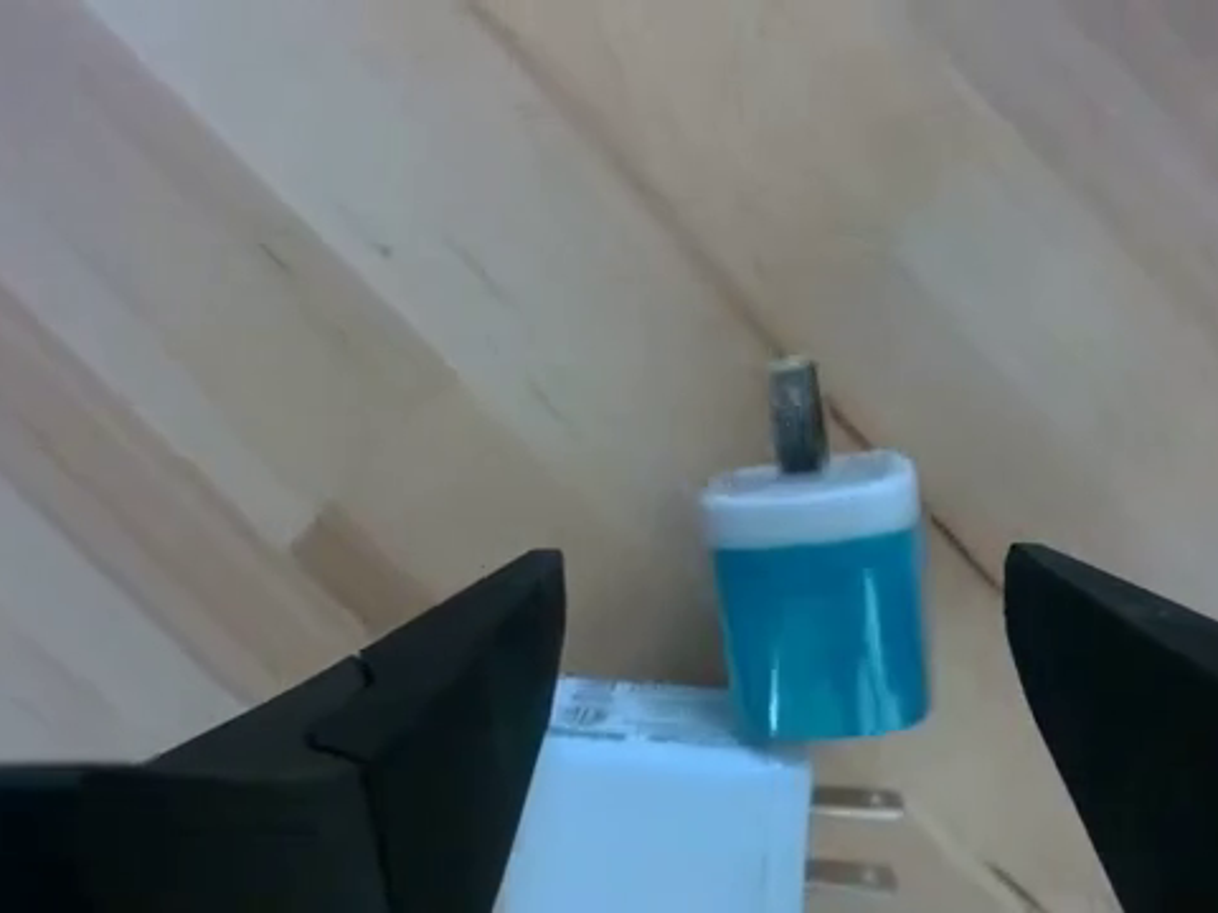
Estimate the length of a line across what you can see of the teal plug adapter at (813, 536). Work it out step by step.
Actual span ≈ 5.8 cm
Edge pixels: (792, 359), (838, 739)
Apparent span = √((838 − 792)² + (739 − 359)²) = 383 px
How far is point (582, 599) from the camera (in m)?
0.143
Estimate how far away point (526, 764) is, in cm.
9.1
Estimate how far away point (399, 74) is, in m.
0.132
